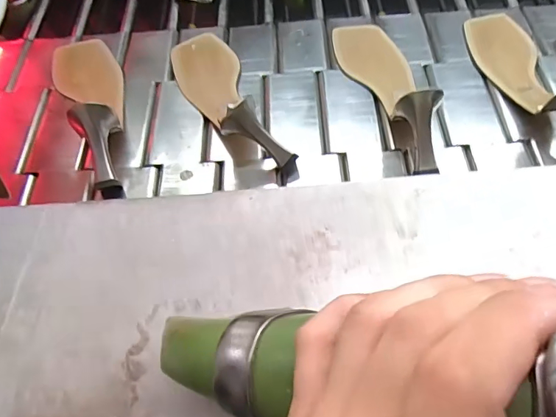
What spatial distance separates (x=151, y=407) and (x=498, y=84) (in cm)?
47.4

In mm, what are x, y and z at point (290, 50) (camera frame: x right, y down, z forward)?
(16, -195, 570)

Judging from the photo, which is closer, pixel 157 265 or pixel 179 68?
pixel 157 265

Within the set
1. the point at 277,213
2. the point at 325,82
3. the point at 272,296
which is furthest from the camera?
the point at 325,82

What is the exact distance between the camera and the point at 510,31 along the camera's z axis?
559 millimetres

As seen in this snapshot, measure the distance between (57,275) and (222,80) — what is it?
29.2cm

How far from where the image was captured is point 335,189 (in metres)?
0.389

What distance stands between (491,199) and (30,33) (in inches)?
23.56

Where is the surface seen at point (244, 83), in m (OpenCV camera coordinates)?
(-0.039, -0.146, 0.543)

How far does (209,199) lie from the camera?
1.297ft

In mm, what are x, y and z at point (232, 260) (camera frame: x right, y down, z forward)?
(-36, 41, 363)

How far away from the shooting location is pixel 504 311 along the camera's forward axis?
0.117 meters

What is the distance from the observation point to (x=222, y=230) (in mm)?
376

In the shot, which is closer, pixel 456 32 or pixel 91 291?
pixel 91 291

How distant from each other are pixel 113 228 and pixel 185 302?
0.089 metres

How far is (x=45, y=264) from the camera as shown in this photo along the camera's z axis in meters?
0.363

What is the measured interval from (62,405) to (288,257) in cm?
18.4

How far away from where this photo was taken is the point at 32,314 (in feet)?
1.123

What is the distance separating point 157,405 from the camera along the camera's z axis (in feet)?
1.012

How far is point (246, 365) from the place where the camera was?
0.196 metres

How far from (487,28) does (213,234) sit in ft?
1.425

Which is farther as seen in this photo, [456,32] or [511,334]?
[456,32]

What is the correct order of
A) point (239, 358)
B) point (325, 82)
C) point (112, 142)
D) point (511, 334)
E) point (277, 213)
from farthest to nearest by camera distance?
point (325, 82)
point (112, 142)
point (277, 213)
point (239, 358)
point (511, 334)
